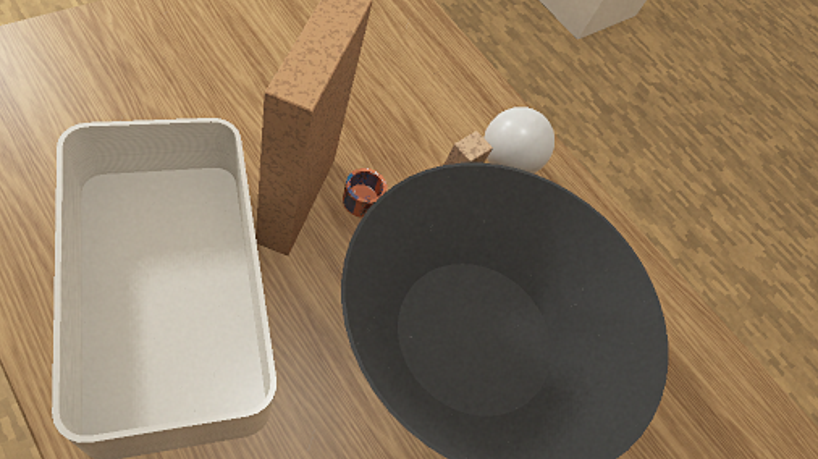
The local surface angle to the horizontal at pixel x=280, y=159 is 90 degrees.
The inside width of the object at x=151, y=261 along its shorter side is 12.7 centimeters.
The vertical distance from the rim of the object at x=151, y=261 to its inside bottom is 6.3 centimeters.
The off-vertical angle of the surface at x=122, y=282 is 90 degrees.
